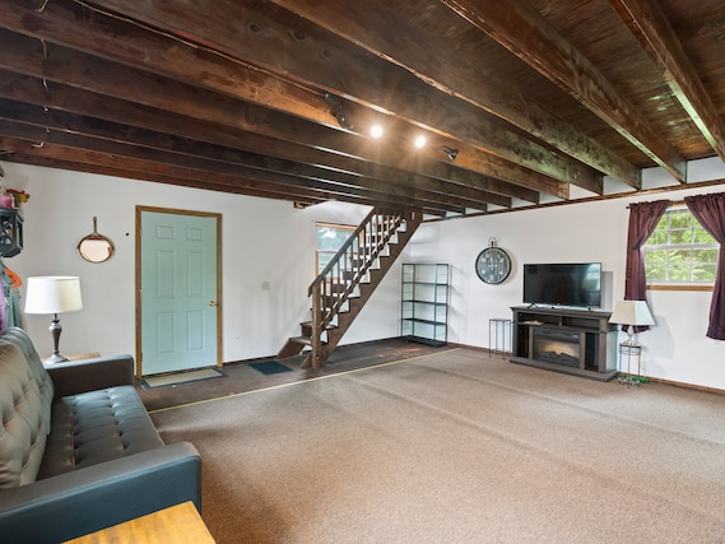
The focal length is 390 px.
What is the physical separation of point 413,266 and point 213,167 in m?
4.50

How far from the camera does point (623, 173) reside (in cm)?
441

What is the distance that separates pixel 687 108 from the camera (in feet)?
8.65

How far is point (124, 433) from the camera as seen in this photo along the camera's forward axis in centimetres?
209

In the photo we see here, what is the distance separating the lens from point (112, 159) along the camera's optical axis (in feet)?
13.0

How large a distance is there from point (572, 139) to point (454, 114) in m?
1.18

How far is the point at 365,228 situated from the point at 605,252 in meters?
3.31

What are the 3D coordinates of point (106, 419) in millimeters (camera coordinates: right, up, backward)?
(-1541, -888, -2265)

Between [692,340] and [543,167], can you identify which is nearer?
[543,167]

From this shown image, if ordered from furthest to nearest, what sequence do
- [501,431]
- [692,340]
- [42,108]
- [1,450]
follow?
[692,340], [501,431], [42,108], [1,450]

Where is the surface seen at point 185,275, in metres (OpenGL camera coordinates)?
(-2.31, -0.05, -4.96)

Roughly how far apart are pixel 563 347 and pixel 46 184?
6552 mm

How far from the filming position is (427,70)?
203 centimetres

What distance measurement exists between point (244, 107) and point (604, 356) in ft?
16.1

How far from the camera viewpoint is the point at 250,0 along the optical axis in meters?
1.76

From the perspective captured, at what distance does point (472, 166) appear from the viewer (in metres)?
3.68

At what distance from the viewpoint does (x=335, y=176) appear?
14.1 feet

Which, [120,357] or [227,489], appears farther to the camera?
[120,357]

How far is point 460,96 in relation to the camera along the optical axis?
2.26 metres

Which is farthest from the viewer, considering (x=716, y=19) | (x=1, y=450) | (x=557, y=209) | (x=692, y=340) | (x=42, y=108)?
(x=557, y=209)

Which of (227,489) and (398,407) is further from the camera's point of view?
(398,407)

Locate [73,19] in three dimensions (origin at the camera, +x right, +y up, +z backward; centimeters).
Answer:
(-130, 113, -168)

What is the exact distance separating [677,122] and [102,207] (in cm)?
576
